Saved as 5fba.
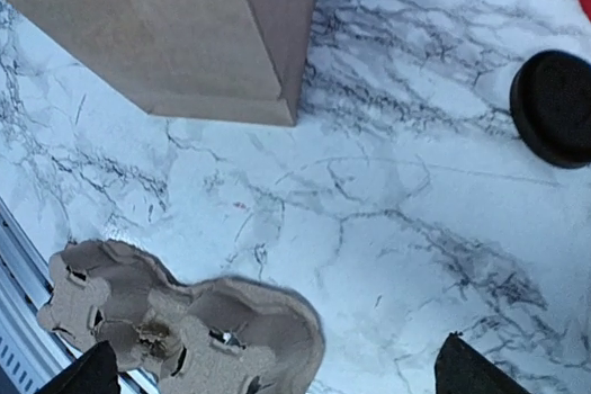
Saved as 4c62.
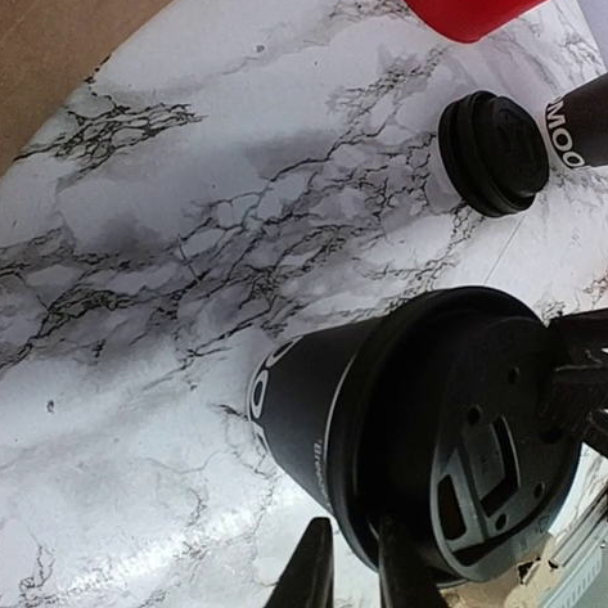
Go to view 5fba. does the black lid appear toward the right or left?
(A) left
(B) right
(B) right
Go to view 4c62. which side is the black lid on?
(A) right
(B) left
(A) right
